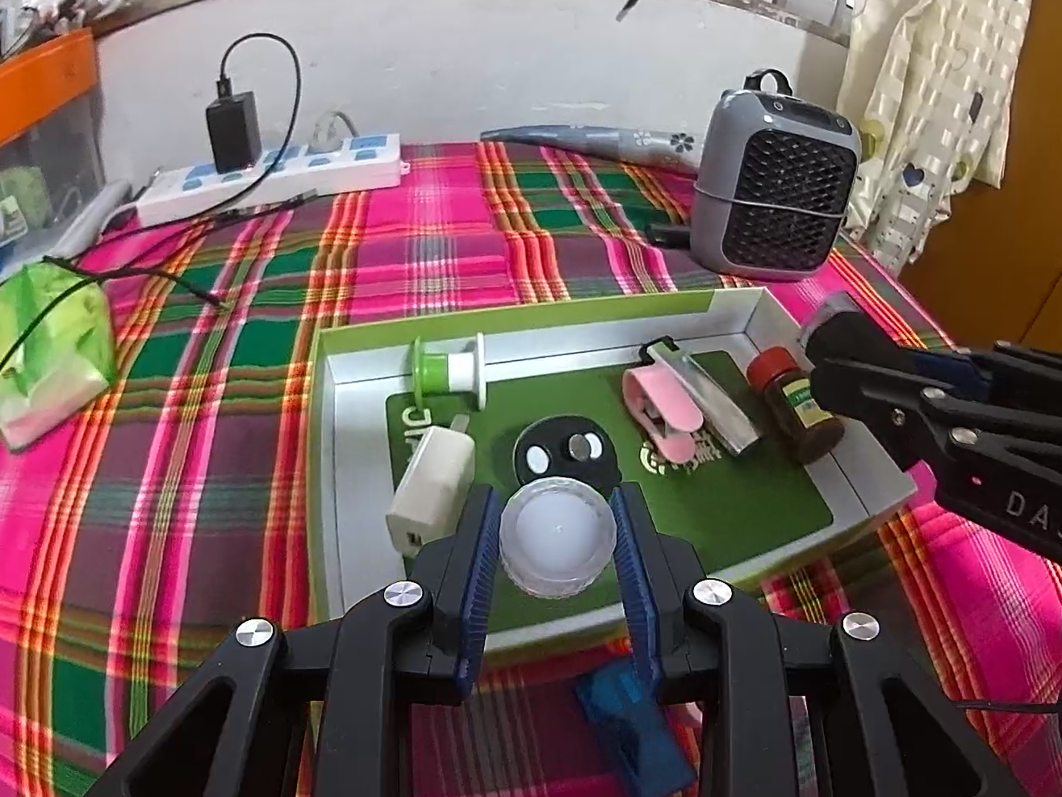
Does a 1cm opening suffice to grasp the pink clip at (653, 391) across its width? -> no
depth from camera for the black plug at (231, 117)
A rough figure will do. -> about 31cm
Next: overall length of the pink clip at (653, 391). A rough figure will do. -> about 5cm
